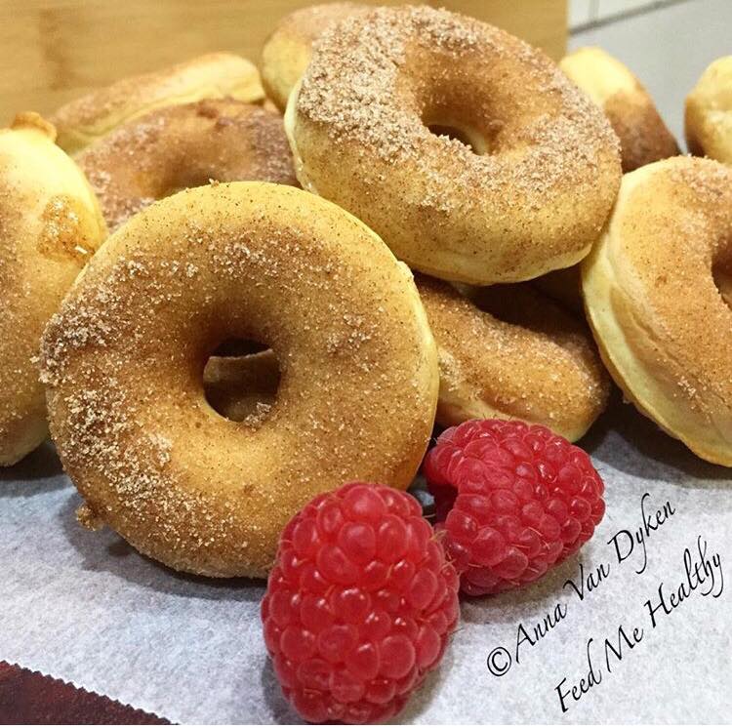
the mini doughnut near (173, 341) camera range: 19 cm
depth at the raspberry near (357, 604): 17 cm
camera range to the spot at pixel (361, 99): 21 cm
